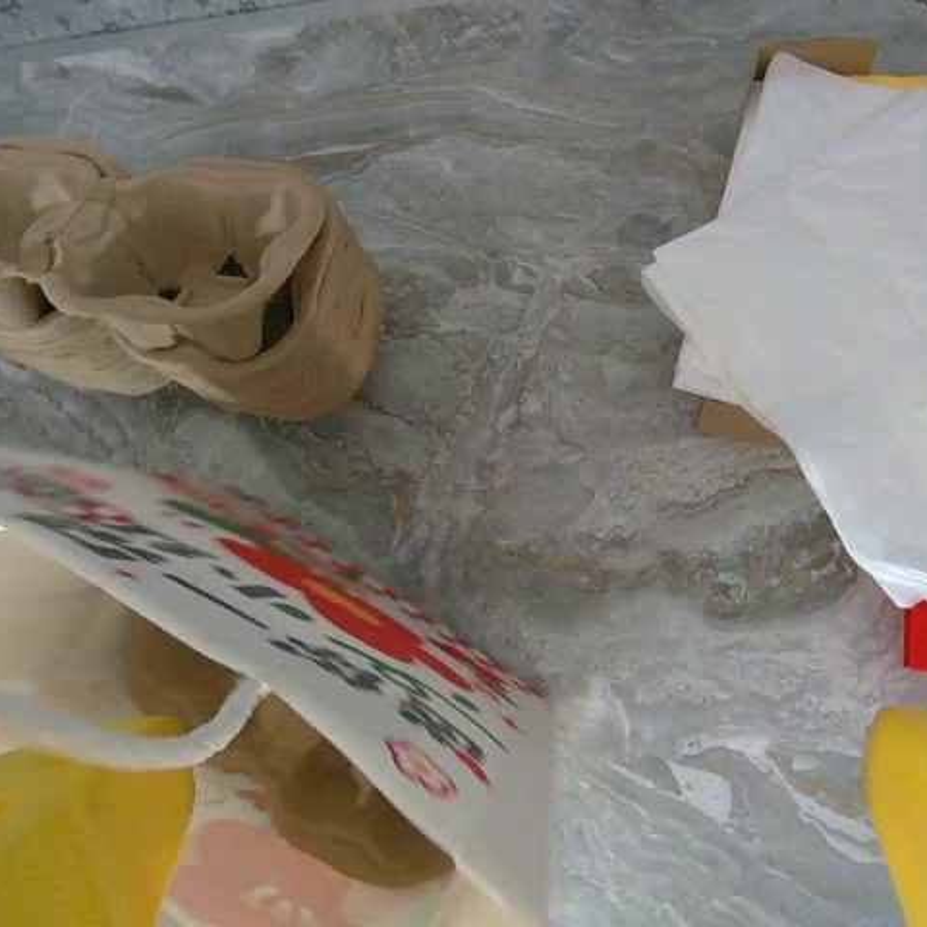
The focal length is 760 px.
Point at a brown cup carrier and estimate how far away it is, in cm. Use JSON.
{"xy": [223, 269], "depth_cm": 36.7}
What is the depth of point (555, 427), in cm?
43.0
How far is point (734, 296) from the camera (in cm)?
35.9
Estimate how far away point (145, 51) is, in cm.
55.3
